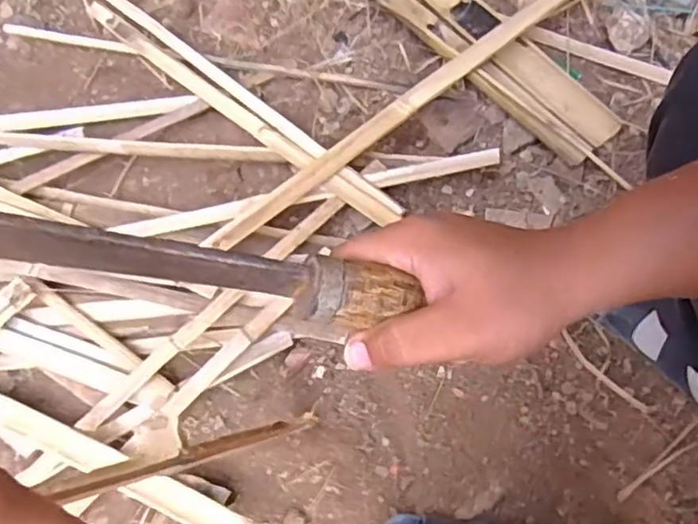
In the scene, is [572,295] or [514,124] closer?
[572,295]

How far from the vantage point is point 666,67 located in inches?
33.26

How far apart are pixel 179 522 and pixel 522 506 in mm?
357

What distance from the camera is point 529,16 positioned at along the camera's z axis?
0.849 m

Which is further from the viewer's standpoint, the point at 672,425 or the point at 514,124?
the point at 514,124

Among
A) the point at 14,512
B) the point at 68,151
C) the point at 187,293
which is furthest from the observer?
the point at 68,151

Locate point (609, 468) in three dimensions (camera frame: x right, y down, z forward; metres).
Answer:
(0.294, 0.231, 0.689)

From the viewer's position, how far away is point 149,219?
2.783ft

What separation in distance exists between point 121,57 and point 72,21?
12.5cm

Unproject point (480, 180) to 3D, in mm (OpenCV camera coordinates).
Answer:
(176, -107, 818)

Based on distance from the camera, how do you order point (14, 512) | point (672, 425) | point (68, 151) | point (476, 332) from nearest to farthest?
point (14, 512) < point (476, 332) < point (672, 425) < point (68, 151)

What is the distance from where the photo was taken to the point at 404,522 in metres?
0.683

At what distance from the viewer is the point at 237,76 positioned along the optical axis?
95.6 centimetres

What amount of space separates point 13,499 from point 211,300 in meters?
0.574

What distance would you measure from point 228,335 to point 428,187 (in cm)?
30.9

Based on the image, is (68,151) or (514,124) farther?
(68,151)

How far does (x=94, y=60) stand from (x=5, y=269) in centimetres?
36.8

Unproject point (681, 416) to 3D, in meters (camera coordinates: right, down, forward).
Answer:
(0.381, 0.177, 0.689)

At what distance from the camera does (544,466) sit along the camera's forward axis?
2.309 ft

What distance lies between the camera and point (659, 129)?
1.324ft

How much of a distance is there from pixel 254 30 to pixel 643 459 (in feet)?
2.632

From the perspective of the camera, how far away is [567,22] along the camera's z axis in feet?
2.926

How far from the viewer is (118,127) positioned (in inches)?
37.13
